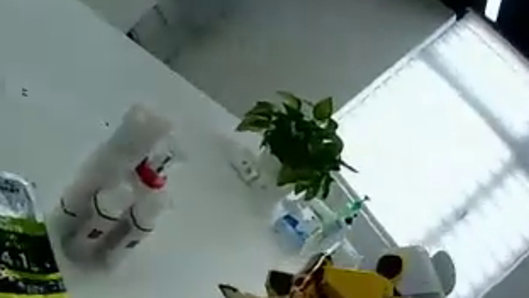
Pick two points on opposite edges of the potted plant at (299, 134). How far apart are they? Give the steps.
Actual size ≈ 32.9 cm
Endpoints: (277, 103), (333, 181)
Size in the image = √((333 − 277)² + (181 − 103)²) = 96 px
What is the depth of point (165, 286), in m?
0.427
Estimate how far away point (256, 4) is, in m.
3.070
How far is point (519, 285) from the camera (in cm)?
209.8
